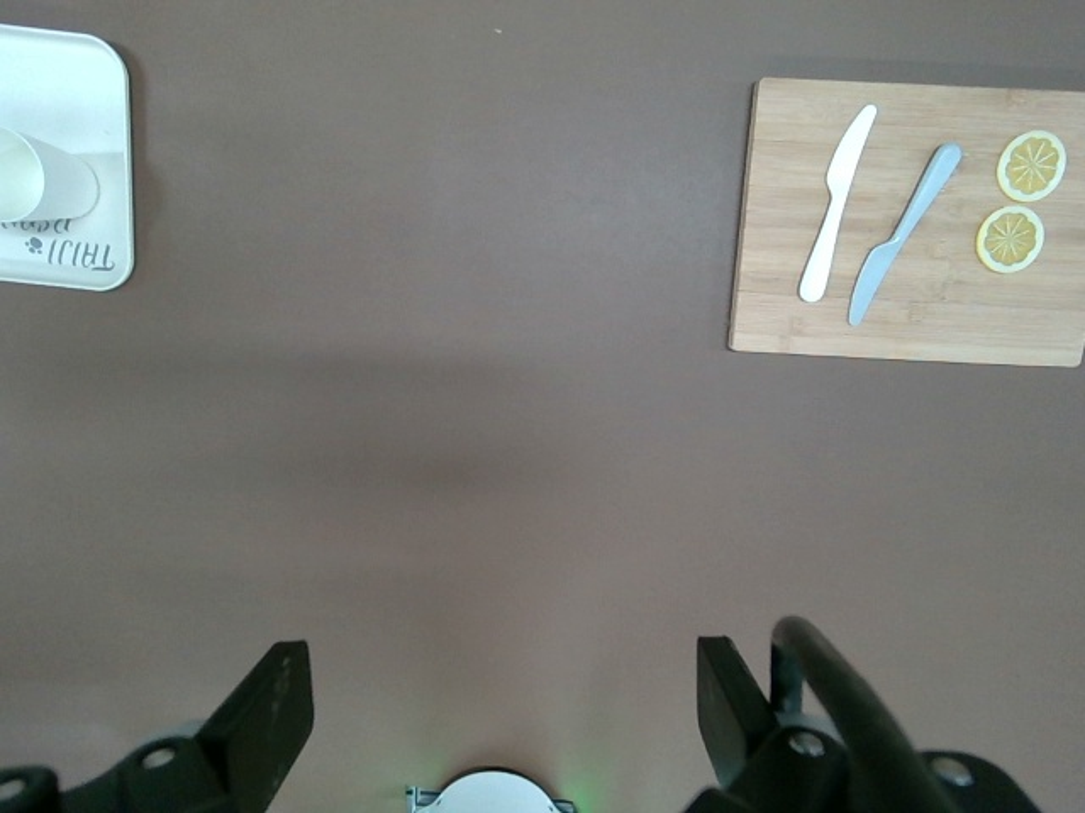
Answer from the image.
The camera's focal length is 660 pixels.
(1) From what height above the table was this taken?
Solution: 624 millimetres
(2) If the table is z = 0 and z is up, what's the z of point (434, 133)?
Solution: 0 millimetres
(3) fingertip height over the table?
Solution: 476 millimetres
